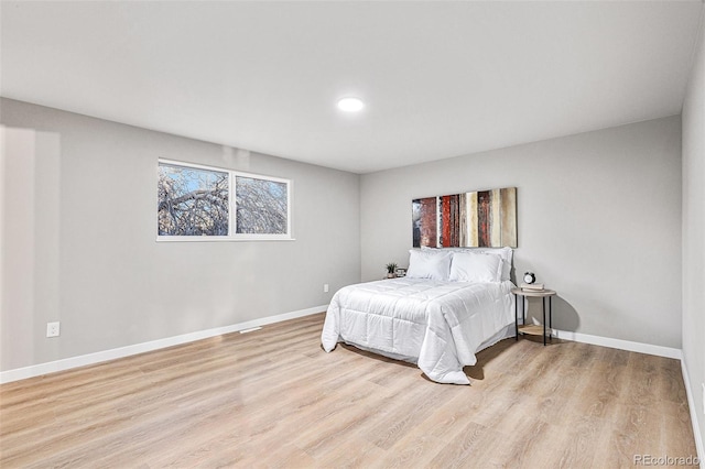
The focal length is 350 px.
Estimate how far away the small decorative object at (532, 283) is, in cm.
401.4
